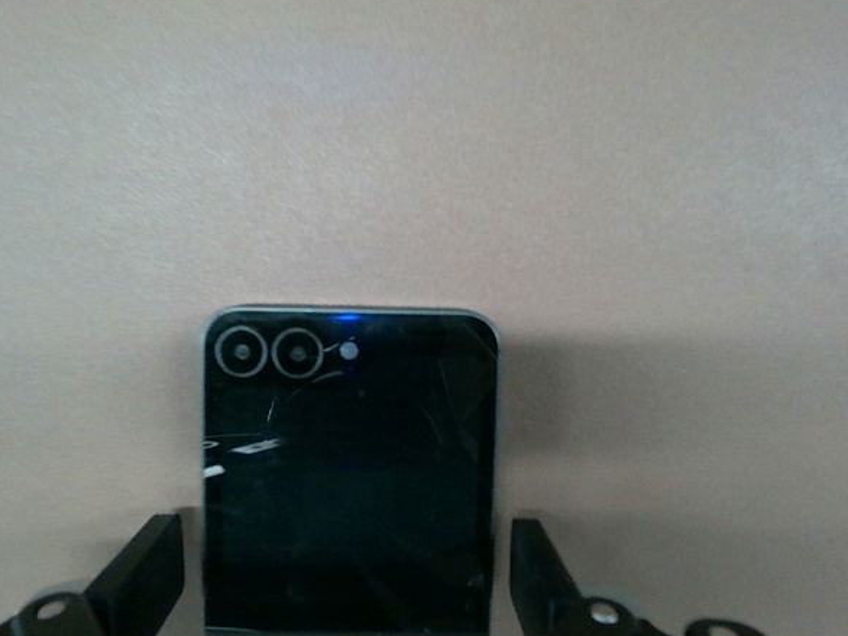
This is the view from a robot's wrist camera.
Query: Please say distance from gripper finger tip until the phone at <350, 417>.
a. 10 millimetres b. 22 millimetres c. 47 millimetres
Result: c.
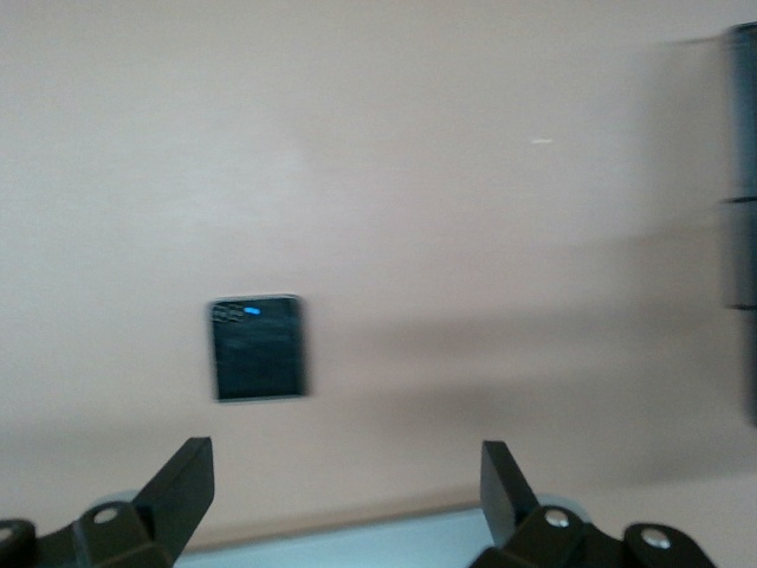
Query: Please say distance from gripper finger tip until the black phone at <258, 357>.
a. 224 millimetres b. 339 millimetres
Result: a.
